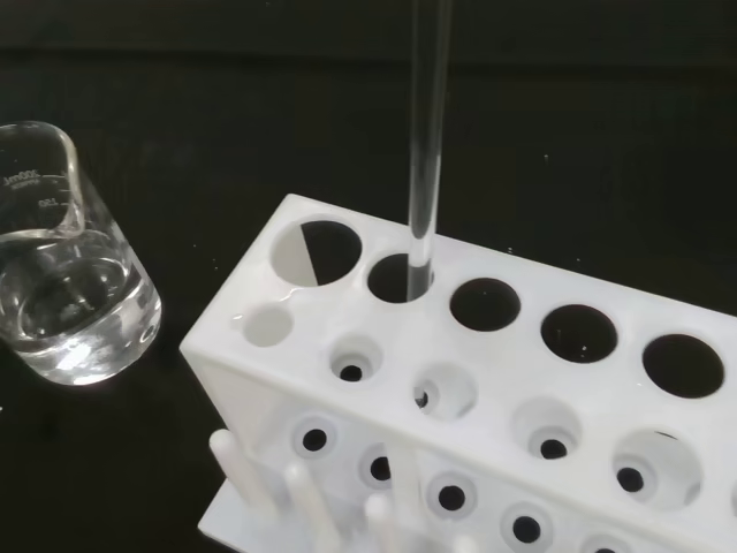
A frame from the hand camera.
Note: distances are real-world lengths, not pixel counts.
> For the log: distance between the point at <554, 179> and the point at <389, 409>?
211 mm
> I want to know how far the point at <266, 42> is from the camera.
466 mm
> does the point at <389, 409> sit closer to the lens than the point at <204, 519> does
yes
